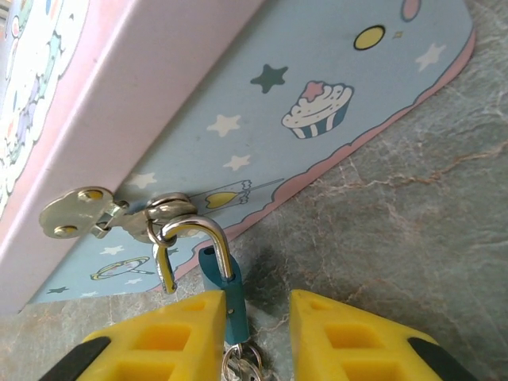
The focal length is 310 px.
In the camera view, does sliding the thin key @ (x=240, y=367) away from the metal hasp @ (x=80, y=212) mean moving it right or left?
=> right
From the camera's view, is it untrue that the metal hasp @ (x=80, y=212) is not to the left of the thin key @ (x=240, y=367)?
=> yes
